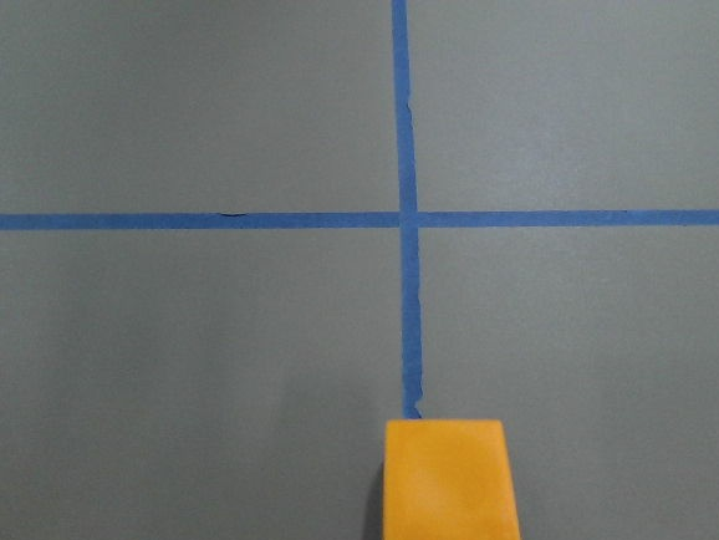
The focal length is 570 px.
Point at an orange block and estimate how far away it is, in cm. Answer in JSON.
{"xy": [452, 525], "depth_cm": 16.3}
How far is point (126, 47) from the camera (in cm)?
36.7
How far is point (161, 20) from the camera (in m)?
0.378
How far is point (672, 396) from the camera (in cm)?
27.3
